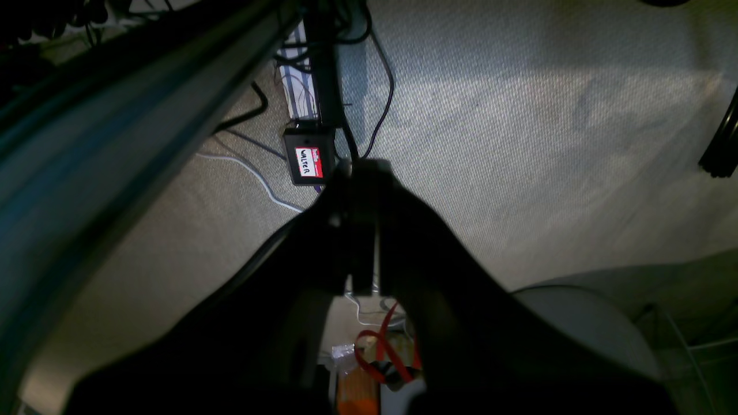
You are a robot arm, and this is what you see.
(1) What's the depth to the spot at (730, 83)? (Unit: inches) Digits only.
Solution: 25.5
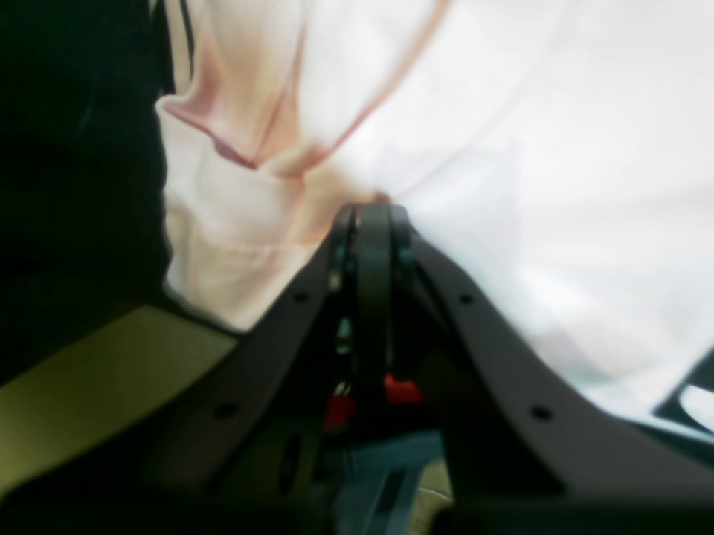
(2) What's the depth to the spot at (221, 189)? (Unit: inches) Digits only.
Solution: 6.1
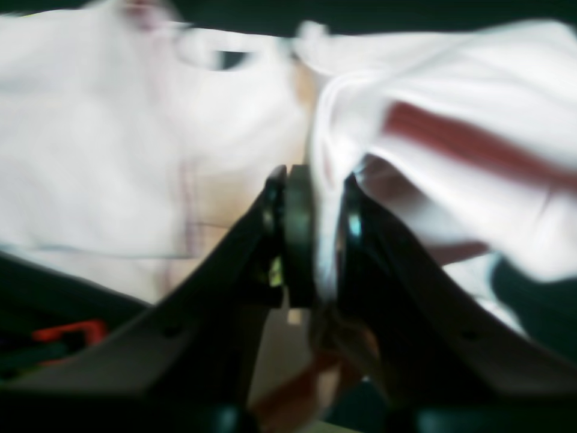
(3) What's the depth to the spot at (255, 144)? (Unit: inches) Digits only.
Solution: 8.4
